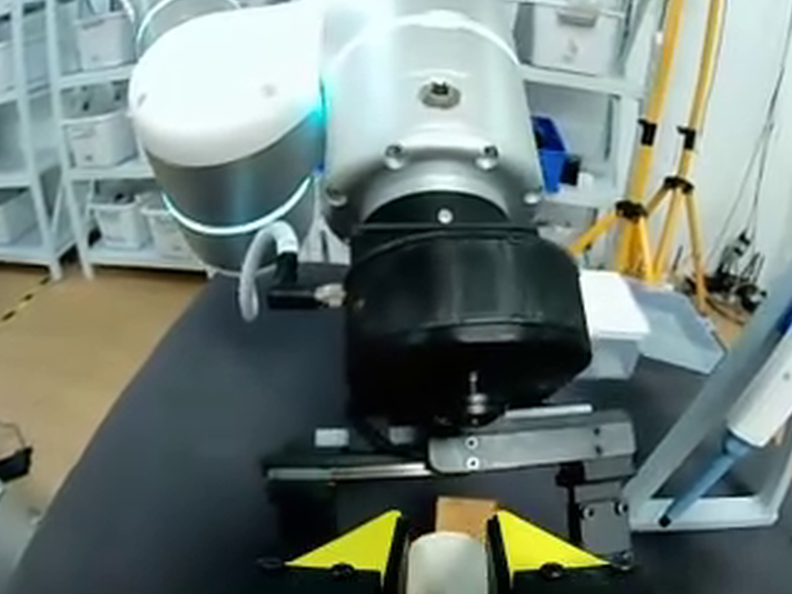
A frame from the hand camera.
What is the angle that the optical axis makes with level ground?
31 deg

